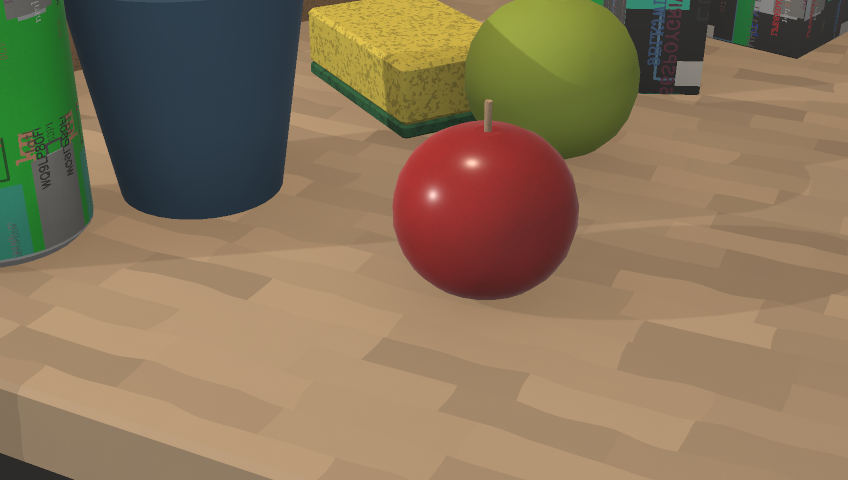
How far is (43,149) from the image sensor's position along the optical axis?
0.393m

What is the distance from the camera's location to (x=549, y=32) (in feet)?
1.470

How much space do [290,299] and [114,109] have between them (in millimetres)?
99

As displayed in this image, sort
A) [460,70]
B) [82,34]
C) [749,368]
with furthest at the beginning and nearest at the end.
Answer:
1. [460,70]
2. [82,34]
3. [749,368]

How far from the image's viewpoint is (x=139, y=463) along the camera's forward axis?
33.1 cm

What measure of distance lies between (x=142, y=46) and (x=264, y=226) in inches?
3.18

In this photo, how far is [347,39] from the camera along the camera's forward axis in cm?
53.2

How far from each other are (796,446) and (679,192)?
161 millimetres

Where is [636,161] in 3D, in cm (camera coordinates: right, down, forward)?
(8.9, -3.3, 48.7)

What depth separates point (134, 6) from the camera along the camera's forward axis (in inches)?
15.20

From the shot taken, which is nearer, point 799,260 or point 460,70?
point 799,260

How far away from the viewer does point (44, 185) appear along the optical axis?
39.8cm

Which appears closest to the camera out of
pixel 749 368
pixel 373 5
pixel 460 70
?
pixel 749 368

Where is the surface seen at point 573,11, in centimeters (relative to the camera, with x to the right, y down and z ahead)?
(5.9, -9.0, 45.6)

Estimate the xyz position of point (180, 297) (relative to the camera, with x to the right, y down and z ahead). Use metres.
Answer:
(-0.081, 0.019, 0.388)

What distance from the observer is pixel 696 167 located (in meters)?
0.482

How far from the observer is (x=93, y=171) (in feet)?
1.562

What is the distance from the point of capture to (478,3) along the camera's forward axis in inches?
27.04

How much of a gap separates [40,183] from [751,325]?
0.795ft

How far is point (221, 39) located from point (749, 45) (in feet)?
1.077

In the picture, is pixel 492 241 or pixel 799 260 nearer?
pixel 492 241

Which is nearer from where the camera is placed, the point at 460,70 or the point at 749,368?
the point at 749,368
